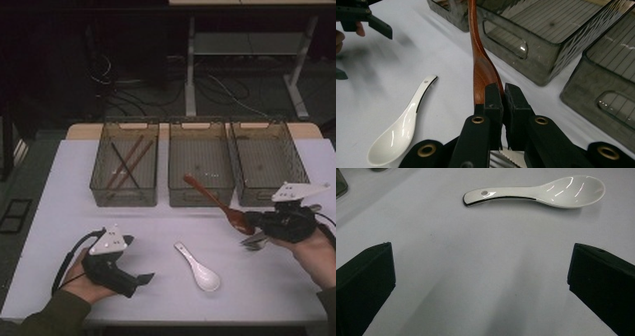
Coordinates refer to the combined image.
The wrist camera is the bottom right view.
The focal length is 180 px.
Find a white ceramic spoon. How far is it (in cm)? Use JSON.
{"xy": [538, 191], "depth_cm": 17.7}
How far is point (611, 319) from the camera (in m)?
0.063
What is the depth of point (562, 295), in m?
0.129
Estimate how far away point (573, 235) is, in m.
0.163
